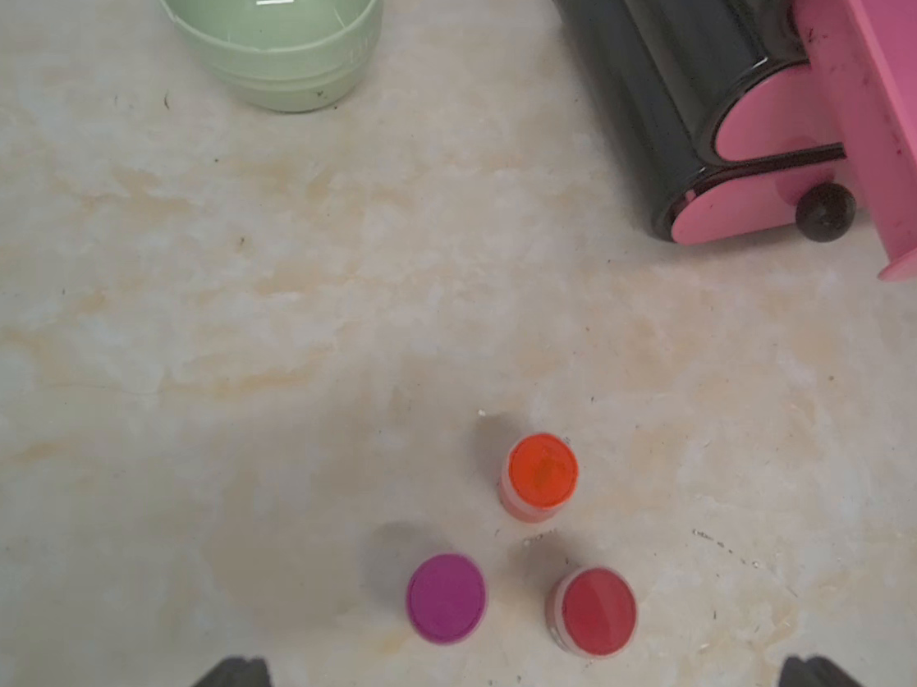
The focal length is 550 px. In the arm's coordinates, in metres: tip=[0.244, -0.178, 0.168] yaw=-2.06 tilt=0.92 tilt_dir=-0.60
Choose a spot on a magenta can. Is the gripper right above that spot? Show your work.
Magenta can: at (444, 597)
Spot straight below the gripper: (450, 648)
Offset right in the image: about -0.004 m
Offset up in the image: about 0.017 m
Image right, in the arm's axes = (cos(yaw), sin(yaw)) = (cos(-2.06), sin(-2.06)) = (-0.470, -0.883)
Image up, in the arm's axes = (-sin(yaw), cos(yaw)) = (0.883, -0.470)
Move = offset right * image right + offset up * image up = -0.004 * (-0.470, -0.883) + 0.017 * (0.883, -0.470) = (0.017, -0.004) m
New position = tip + move = (0.244, -0.178) + (0.017, -0.004) = (0.261, -0.182) m
Distance to move = sqrt(0.017^2 + (-0.004)^2) = 0.017 m
Lined up (within 0.02 m)? 0.017 < 0.02, so yes
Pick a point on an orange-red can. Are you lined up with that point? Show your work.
Orange-red can: at (542, 476)
Spot straight below the gripper: (450, 648)
Offset right in the image: about 0.035 m
Offset up in the image: about 0.063 m
Image right, in the arm's axes = (cos(yaw), sin(yaw)) = (cos(-2.06), sin(-2.06)) = (-0.470, -0.883)
Image up, in the arm's axes = (-sin(yaw), cos(yaw)) = (0.883, -0.470)
Move = offset right * image right + offset up * image up = 0.035 * (-0.470, -0.883) + 0.063 * (0.883, -0.470) = (0.039, -0.061) m
New position = tip + move = (0.244, -0.178) + (0.039, -0.061) = (0.283, -0.239) m
Distance to move = sqrt(0.039^2 + (-0.061)^2) = 0.072 m
Lined up (within 0.02 m)? 0.072 >= 0.02, so no
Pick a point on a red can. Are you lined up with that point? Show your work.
Red can: at (591, 610)
Spot straight below the gripper: (450, 648)
Offset right in the image: about 0.052 m
Offset up in the image: about 0.013 m
Image right, in the arm's axes = (cos(yaw), sin(yaw)) = (cos(-2.06), sin(-2.06)) = (-0.470, -0.883)
Image up, in the arm's axes = (-sin(yaw), cos(yaw)) = (0.883, -0.470)
Move = offset right * image right + offset up * image up = 0.052 * (-0.470, -0.883) + 0.013 * (0.883, -0.470) = (-0.013, -0.052) m
New position = tip + move = (0.244, -0.178) + (-0.013, -0.052) = (0.231, -0.230) m
Distance to move = sqrt((-0.013)^2 + (-0.052)^2) = 0.054 m
Lined up (within 0.02 m)? 0.054 >= 0.02, so no
